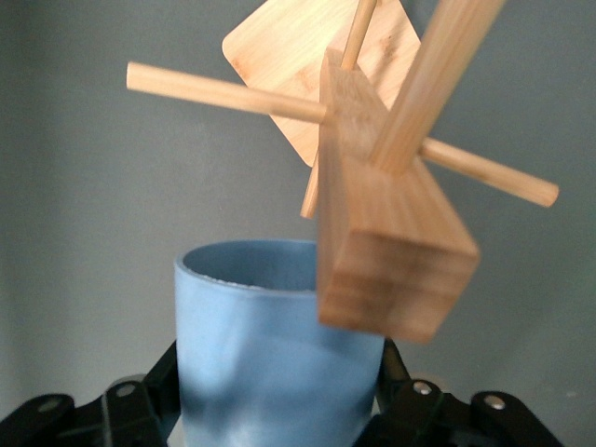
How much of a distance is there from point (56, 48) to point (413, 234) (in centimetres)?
44.7

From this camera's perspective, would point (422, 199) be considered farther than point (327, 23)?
No

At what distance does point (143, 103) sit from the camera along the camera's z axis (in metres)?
0.391

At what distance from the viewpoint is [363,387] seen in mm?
111

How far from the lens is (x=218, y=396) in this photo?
10.3 centimetres

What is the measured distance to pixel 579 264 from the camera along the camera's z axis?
468 millimetres

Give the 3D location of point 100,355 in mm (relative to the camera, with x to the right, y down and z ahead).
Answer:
(-347, 226, 618)

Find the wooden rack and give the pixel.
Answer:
(391, 223)

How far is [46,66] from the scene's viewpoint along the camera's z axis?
376 mm

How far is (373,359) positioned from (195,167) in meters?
0.364

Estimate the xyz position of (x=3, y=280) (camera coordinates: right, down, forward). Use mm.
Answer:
(-449, 84, 539)

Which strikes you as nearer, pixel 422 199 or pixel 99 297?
pixel 422 199

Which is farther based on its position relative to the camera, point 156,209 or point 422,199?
point 156,209

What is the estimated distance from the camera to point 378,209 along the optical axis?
0.066m

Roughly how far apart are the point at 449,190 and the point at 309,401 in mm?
380

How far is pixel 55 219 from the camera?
47.6 cm

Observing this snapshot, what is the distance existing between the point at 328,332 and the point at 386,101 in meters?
0.318

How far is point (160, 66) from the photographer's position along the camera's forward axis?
1.214ft
